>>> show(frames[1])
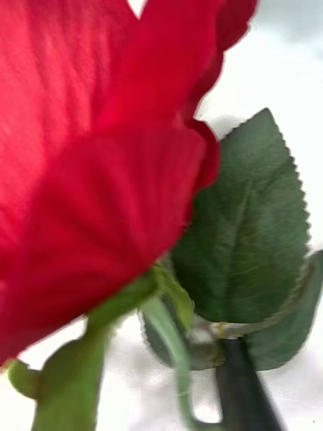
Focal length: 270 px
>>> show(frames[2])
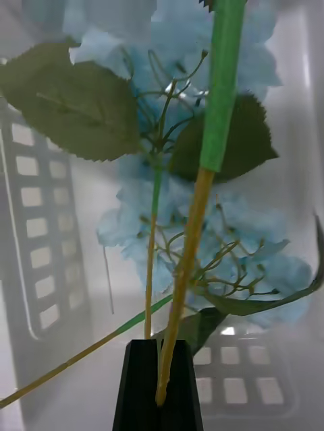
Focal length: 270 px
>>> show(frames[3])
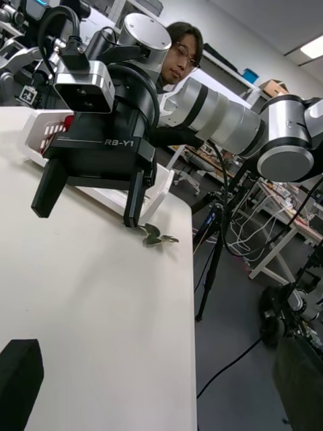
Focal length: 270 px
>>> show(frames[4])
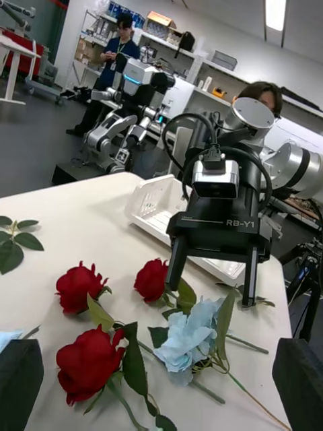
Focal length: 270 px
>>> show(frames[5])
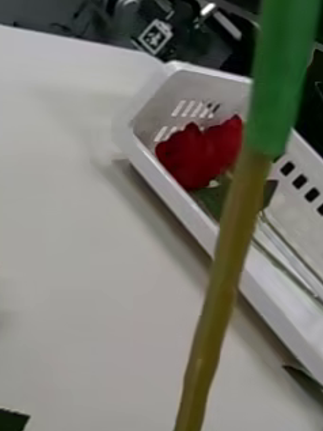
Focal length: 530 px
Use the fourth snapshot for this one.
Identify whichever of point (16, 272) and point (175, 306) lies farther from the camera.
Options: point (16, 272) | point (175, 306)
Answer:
point (175, 306)
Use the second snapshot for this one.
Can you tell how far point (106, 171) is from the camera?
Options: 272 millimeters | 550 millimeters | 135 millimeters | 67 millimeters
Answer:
272 millimeters
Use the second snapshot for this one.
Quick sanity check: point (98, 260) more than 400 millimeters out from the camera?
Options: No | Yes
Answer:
No
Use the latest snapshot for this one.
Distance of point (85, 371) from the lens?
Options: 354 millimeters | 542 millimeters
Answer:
354 millimeters
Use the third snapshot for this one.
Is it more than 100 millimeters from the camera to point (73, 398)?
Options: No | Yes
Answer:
Yes
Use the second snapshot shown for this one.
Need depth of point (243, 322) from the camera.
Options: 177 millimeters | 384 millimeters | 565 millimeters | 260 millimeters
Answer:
260 millimeters
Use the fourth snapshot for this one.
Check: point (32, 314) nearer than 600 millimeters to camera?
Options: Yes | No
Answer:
Yes
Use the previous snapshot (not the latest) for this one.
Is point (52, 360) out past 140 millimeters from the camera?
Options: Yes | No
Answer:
Yes
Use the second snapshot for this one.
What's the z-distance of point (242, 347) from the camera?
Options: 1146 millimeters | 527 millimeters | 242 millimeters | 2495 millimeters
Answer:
242 millimeters
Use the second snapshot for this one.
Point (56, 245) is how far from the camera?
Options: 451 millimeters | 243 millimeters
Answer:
243 millimeters
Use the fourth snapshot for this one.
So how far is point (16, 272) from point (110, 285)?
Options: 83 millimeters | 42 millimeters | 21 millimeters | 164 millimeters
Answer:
164 millimeters
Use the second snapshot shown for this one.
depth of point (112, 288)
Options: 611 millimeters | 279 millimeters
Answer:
279 millimeters
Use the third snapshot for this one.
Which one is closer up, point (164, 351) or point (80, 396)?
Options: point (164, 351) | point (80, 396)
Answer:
point (80, 396)
